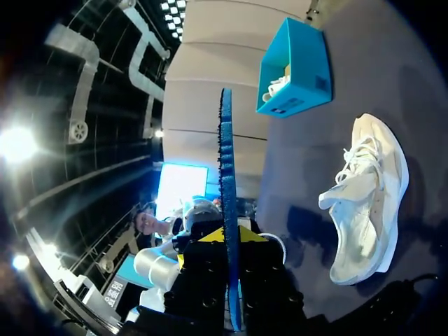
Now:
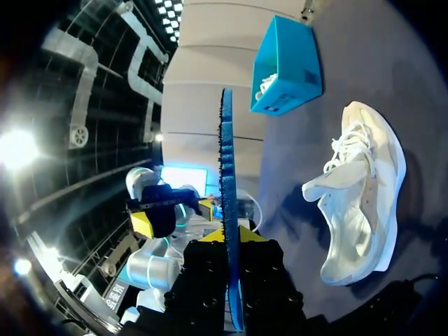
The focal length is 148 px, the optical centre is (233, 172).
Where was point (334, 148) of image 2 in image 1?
[346, 159]
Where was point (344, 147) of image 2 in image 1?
[355, 158]
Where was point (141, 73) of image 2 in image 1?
[142, 69]
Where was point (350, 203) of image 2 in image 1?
[356, 209]
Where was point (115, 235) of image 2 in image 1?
[113, 231]
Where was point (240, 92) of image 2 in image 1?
[244, 91]
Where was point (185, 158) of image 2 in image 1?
[185, 155]
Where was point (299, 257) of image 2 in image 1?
[302, 258]
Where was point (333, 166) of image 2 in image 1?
[344, 176]
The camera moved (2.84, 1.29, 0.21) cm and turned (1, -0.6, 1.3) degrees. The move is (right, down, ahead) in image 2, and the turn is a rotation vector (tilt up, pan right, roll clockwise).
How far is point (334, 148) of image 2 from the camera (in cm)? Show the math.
In image 1: (346, 159)
Lens distortion: too large to triangulate
Depth ≈ 18.0 cm
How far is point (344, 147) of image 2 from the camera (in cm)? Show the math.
In image 1: (355, 158)
Lens distortion: too large to triangulate
Depth ≈ 16.2 cm
